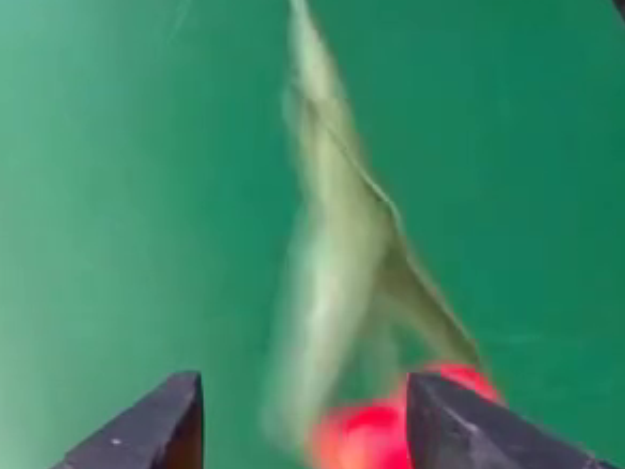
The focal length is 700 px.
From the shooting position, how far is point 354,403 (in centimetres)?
26.8

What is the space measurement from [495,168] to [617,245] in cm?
6.4

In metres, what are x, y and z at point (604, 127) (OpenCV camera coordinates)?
(0.135, -0.049, 0.343)

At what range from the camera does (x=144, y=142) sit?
0.936 ft

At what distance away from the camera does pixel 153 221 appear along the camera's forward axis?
0.275 metres

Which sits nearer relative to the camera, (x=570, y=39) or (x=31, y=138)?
(x=31, y=138)

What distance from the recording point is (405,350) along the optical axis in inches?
10.96

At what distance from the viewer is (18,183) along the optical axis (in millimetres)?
267

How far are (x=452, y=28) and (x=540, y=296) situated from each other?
132 millimetres

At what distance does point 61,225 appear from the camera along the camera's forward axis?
265 mm

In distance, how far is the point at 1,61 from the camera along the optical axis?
11.09 inches

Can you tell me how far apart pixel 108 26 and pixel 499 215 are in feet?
0.619

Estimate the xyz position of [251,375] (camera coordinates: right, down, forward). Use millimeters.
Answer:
(-24, 55, 264)

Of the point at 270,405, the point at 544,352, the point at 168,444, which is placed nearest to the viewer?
the point at 168,444

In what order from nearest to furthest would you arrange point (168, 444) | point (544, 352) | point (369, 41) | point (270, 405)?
1. point (168, 444)
2. point (270, 405)
3. point (544, 352)
4. point (369, 41)

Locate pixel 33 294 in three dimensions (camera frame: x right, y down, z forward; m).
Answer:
(-0.106, 0.023, 0.254)

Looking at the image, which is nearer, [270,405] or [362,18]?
[270,405]

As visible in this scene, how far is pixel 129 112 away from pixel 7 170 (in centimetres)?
5.5

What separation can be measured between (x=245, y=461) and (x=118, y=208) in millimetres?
110

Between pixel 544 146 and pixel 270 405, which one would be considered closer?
pixel 270 405

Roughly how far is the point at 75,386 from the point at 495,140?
21.1 centimetres

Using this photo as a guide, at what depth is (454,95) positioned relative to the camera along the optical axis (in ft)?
1.080

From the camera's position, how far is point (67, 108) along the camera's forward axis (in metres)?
0.282
